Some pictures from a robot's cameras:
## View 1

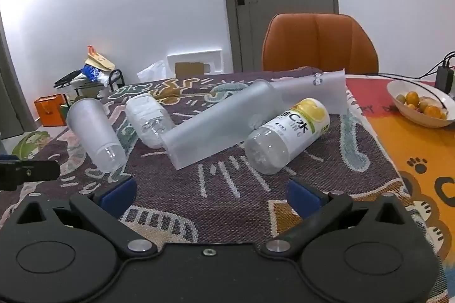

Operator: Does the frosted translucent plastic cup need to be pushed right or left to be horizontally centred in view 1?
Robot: Right.
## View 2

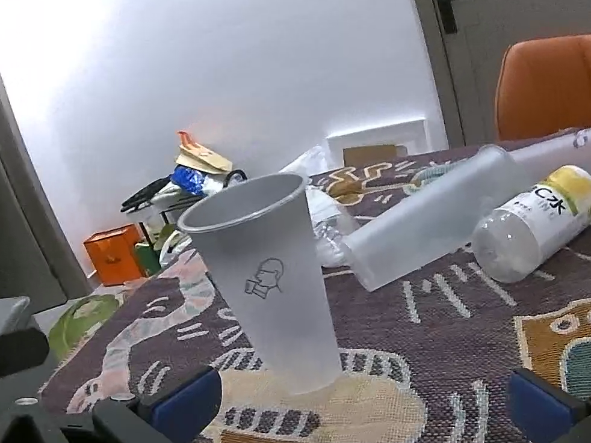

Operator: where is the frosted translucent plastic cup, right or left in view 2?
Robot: Right.
